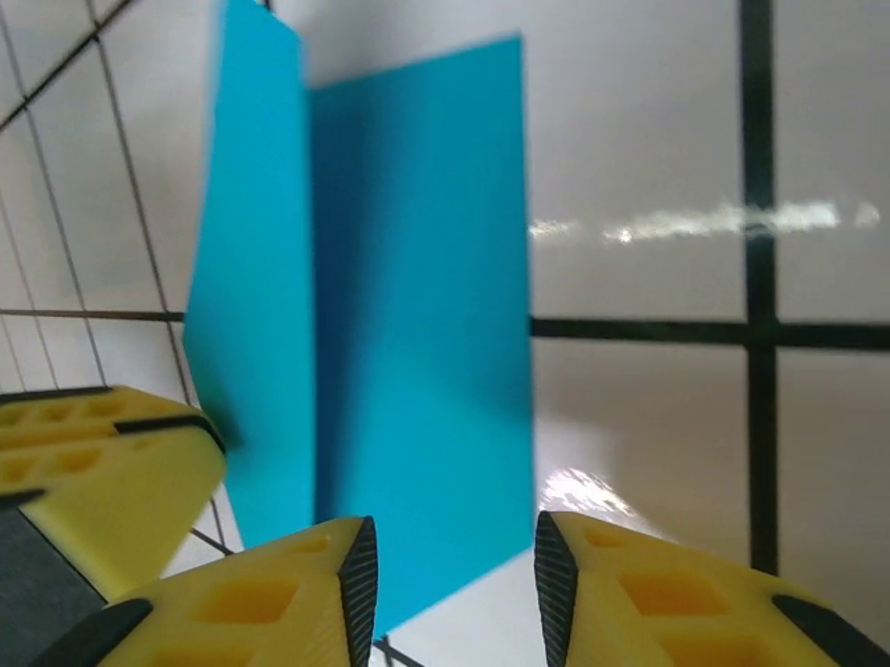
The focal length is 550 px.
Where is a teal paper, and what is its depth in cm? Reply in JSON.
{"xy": [419, 160], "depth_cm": 10.8}
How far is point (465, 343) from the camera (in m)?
0.113
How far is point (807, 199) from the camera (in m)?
0.069
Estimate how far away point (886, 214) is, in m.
0.065
